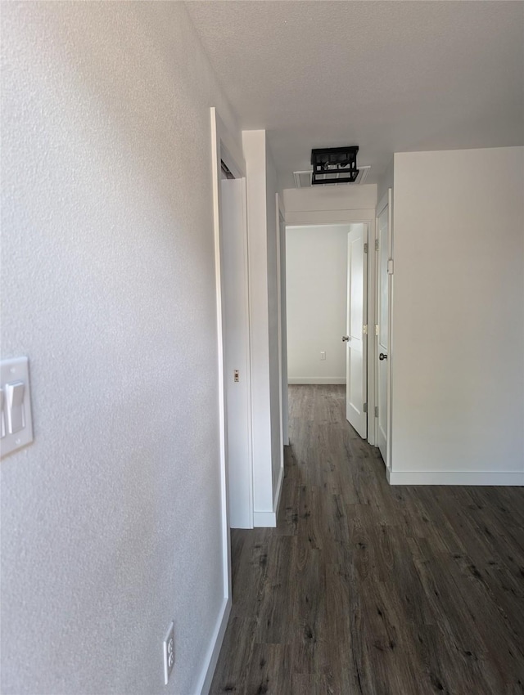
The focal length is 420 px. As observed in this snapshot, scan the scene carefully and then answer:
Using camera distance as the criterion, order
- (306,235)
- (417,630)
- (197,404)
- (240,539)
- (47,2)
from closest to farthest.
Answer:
(47,2) → (197,404) → (417,630) → (240,539) → (306,235)

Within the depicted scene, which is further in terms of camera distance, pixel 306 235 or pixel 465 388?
pixel 306 235

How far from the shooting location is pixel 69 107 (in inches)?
28.2

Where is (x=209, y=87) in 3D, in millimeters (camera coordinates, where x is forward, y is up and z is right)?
(1687, 1039, -211)

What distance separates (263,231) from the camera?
8.12ft

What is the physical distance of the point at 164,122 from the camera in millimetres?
1172

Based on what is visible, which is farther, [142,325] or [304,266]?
[304,266]

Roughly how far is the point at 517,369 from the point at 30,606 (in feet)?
10.7

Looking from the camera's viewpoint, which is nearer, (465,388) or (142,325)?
(142,325)

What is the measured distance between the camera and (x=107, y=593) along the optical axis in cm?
84

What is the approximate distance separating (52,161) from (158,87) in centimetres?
61

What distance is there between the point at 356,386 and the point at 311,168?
217 cm

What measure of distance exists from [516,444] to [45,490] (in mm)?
3298

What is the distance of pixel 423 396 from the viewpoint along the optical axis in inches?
123

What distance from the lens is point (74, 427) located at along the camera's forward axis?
727 millimetres

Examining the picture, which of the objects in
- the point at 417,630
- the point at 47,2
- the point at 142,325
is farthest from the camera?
the point at 417,630

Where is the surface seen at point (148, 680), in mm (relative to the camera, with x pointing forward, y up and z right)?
(1041, -823, -280)

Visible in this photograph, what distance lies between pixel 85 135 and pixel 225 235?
1.71 m

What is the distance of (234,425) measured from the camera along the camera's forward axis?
8.46 ft

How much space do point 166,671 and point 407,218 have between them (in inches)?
114

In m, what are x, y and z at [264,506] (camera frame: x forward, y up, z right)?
(2.62, -0.99, 0.02)

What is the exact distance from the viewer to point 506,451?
3086 millimetres

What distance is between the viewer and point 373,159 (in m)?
3.01
